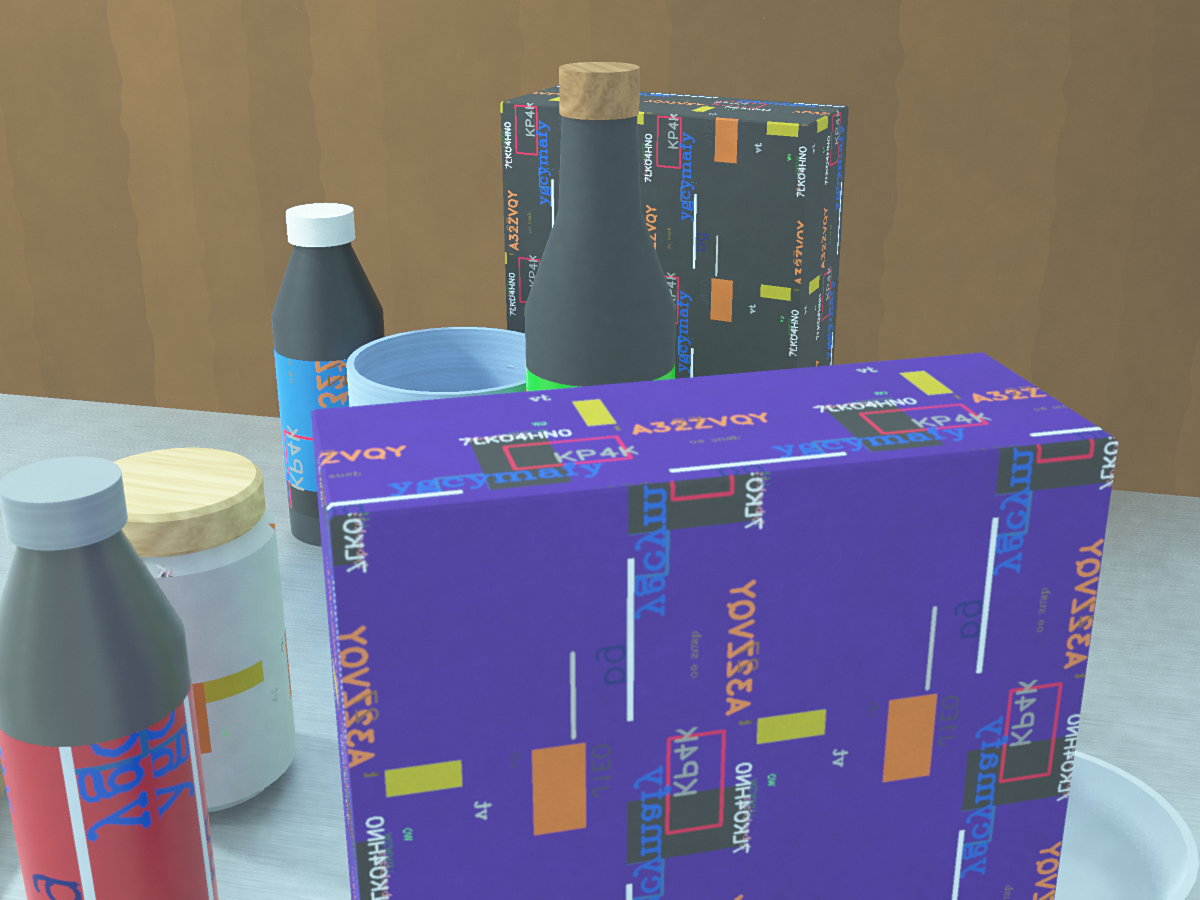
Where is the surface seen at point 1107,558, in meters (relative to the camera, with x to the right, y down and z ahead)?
(0.236, 0.050, 0.683)

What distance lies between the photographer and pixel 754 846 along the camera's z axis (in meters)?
0.32

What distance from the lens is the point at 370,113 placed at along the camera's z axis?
103.4 cm

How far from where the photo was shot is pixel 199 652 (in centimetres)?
47.6

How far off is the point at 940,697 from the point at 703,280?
37.1 centimetres

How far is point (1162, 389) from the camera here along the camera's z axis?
3.199 feet

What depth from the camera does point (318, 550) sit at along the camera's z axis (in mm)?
694

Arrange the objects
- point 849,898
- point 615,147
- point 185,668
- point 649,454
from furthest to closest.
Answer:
point 615,147 → point 185,668 → point 849,898 → point 649,454

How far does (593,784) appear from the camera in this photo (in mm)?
303

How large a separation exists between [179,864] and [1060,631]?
0.24 metres

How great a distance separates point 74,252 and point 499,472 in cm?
94.1

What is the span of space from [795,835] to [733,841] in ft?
0.05

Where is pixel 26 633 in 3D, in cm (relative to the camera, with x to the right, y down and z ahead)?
(-14.5, 4.6, 37.1)

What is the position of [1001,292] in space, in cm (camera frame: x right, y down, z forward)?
(26.7, -10.5, 97.6)

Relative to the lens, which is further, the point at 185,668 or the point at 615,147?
the point at 615,147

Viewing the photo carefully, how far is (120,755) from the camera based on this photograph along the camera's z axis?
38.1 centimetres

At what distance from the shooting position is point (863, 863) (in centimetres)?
32.8

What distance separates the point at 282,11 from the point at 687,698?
0.84 m

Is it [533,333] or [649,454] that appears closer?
[649,454]

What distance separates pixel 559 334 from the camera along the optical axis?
0.56 m

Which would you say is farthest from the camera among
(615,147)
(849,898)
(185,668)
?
(615,147)

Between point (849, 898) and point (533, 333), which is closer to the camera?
point (849, 898)
